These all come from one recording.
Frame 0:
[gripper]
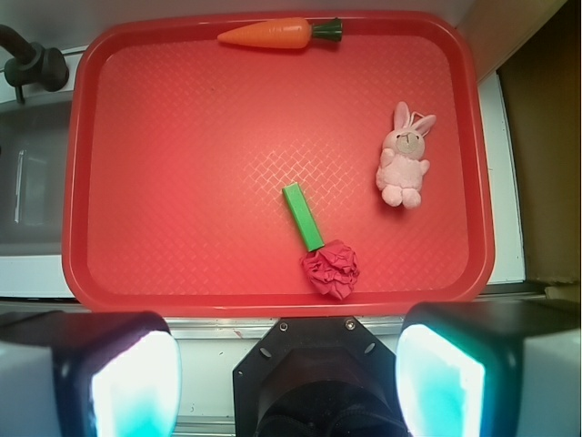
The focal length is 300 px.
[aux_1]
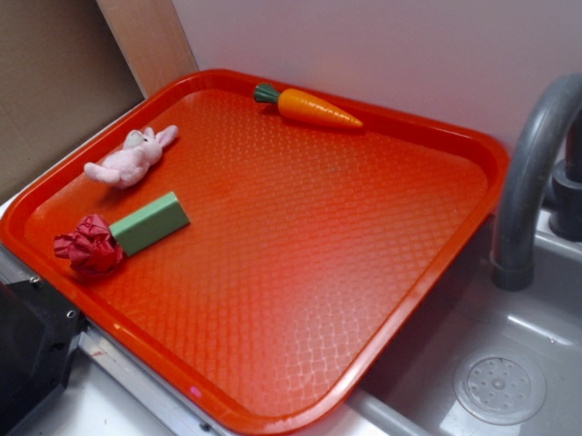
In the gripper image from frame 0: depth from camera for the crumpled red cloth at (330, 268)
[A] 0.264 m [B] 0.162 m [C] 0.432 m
[A] 0.264 m

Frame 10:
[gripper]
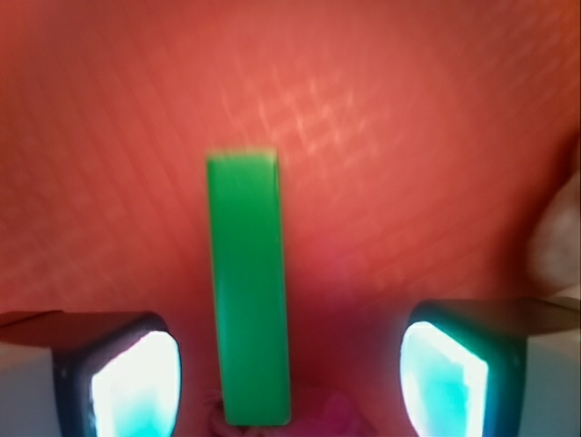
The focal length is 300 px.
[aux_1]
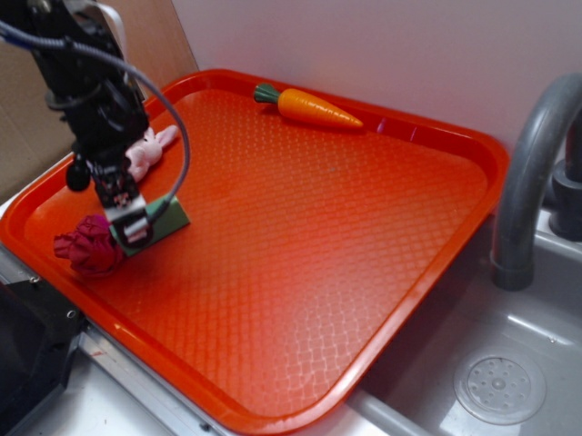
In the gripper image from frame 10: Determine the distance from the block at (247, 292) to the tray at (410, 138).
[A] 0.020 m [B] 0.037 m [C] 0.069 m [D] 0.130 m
[C] 0.069 m

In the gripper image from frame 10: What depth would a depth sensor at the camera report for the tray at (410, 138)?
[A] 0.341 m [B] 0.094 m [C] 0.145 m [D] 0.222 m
[B] 0.094 m

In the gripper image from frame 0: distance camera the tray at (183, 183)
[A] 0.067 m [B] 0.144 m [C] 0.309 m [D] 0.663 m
[C] 0.309 m

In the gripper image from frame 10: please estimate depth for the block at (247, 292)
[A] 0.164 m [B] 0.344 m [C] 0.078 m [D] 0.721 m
[C] 0.078 m

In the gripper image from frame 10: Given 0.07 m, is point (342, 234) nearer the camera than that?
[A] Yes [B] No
[B] No

